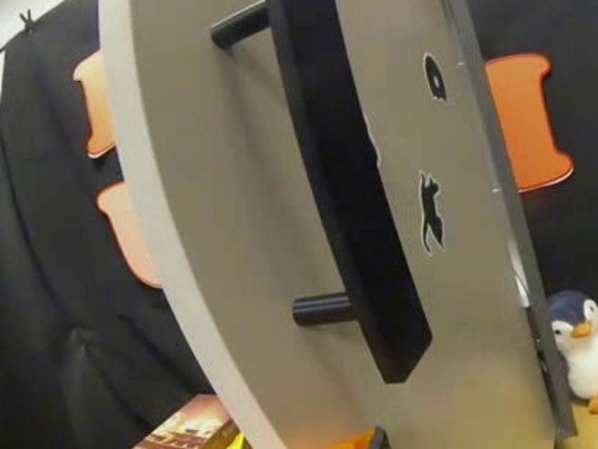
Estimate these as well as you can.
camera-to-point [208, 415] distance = 788 mm
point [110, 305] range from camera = 1123 mm
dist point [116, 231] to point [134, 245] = 65 mm
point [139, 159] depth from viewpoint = 117 mm
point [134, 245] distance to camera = 1055 mm
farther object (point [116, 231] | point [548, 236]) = point [116, 231]
